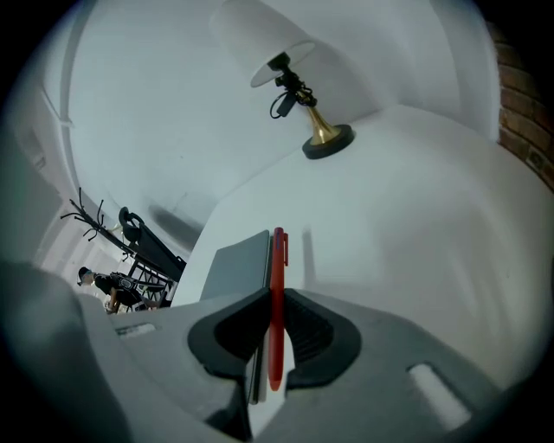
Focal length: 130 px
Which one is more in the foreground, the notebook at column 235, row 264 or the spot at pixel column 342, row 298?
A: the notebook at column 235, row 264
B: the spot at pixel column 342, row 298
B
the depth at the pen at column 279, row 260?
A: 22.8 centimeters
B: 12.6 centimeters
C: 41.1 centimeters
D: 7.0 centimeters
B
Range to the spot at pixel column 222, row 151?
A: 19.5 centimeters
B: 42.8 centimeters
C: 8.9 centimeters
B
